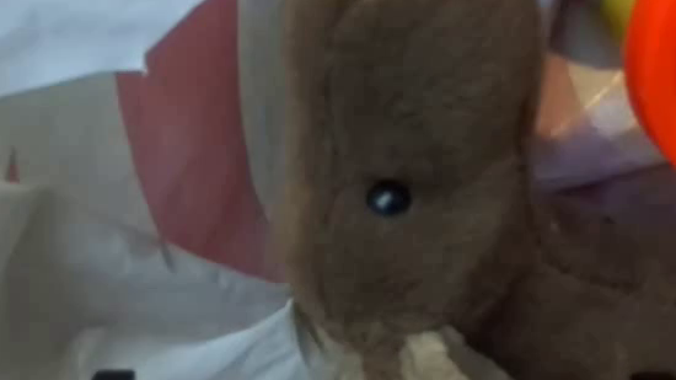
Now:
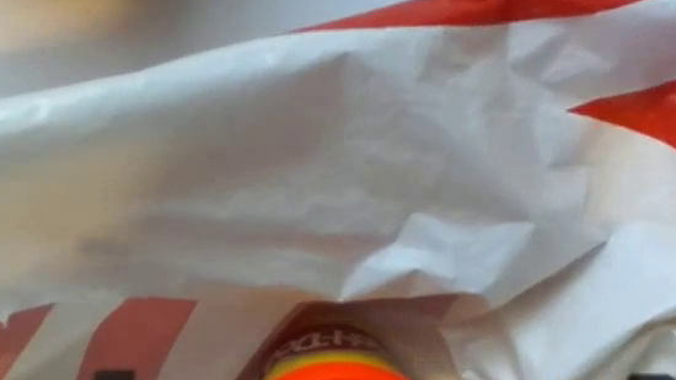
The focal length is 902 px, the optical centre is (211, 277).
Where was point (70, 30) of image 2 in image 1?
out of view
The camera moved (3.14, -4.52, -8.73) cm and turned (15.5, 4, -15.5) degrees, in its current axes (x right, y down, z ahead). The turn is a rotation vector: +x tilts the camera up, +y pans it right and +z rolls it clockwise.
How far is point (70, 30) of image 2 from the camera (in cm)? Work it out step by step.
In image 1: out of view, so can't triangulate
Depth by eye ≈ 22.7 cm
